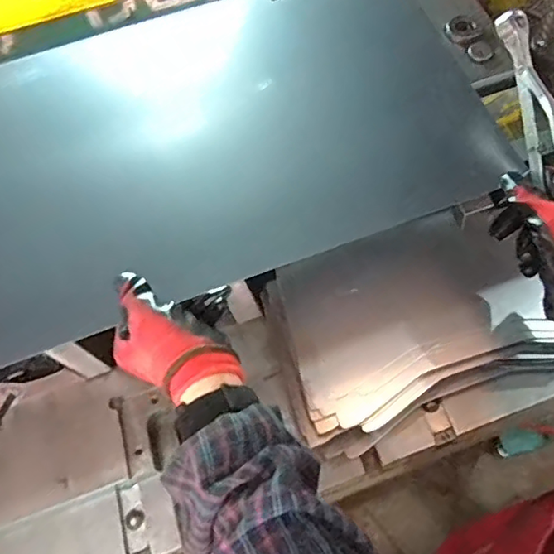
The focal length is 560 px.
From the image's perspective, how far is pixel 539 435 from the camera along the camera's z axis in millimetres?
1134

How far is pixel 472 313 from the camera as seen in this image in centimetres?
62.0

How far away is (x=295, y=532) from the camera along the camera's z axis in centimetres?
35.9

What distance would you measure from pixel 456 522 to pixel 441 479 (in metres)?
0.088

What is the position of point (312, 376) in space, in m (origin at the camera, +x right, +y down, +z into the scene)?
(0.041, 0.107, 0.614)

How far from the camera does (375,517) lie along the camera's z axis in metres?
1.224

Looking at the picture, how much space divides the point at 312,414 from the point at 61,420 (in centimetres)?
35.5

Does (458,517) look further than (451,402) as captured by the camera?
Yes

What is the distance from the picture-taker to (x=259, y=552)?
34.9 centimetres

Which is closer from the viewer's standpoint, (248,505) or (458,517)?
(248,505)

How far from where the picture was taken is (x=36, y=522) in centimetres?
73.0

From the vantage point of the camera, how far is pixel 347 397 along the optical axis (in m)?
0.601

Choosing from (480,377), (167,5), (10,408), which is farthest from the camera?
(10,408)

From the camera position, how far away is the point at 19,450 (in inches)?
30.67

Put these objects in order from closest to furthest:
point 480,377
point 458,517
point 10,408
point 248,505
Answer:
1. point 248,505
2. point 480,377
3. point 10,408
4. point 458,517

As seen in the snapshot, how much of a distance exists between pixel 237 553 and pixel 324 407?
25.6cm

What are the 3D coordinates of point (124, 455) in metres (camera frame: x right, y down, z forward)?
(-0.183, 0.218, 0.731)

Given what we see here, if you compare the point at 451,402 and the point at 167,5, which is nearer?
the point at 167,5

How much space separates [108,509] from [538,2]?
0.815m

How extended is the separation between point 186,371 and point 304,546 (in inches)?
5.86

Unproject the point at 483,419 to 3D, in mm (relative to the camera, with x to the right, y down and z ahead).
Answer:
(265, 182, 704)

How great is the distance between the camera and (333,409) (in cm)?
59.8

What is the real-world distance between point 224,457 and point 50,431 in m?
0.474
